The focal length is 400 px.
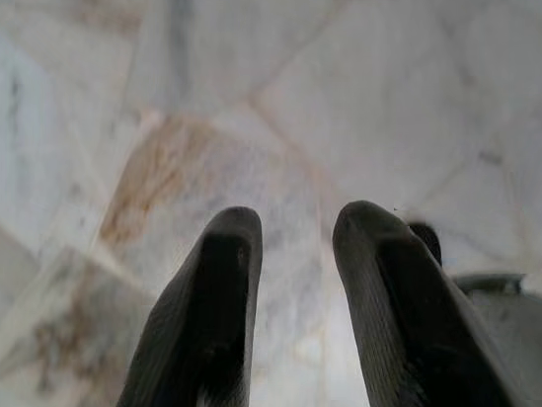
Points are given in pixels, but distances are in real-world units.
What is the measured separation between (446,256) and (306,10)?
0.46 m

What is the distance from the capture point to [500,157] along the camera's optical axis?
1.983 ft

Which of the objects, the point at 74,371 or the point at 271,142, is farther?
the point at 74,371

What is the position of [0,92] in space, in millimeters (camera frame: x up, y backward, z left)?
(236, -840, 575)

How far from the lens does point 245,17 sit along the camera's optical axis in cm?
68.9

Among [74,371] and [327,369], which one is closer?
[327,369]

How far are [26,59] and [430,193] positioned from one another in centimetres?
83.9

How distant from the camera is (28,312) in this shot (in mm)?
805

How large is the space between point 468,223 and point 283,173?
0.980ft

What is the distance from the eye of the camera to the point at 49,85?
31.78 inches

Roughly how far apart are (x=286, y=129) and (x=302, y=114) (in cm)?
3.7

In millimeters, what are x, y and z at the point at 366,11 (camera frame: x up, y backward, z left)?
(313, -644, -156)

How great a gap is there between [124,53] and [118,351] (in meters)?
0.56

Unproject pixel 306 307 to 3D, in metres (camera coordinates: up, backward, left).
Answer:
(-0.172, -0.666, -0.058)

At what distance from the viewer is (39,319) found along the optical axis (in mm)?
797

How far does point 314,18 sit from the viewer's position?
66.2cm

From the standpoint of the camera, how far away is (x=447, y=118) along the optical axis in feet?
2.03

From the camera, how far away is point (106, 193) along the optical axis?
0.75m

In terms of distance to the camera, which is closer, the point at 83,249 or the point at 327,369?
the point at 327,369

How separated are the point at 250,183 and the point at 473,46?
412mm

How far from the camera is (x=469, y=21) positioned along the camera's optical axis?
0.61 metres
